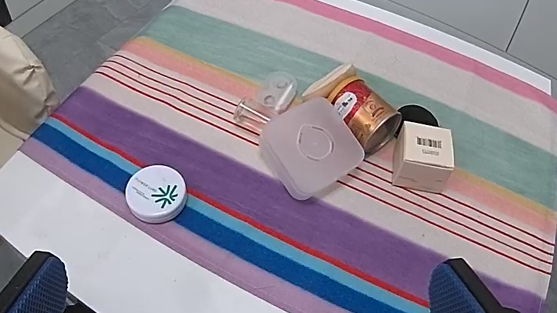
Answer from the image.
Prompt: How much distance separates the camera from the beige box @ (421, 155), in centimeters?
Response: Roughly 38.0 centimeters.

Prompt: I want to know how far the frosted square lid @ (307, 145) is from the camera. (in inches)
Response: 15.7 inches.

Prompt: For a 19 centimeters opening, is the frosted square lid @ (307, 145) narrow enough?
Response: yes

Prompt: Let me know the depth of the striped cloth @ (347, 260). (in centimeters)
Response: Its depth is about 36.1 centimeters.

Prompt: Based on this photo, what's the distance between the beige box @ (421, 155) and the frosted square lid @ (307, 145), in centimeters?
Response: The distance is about 10.7 centimeters.

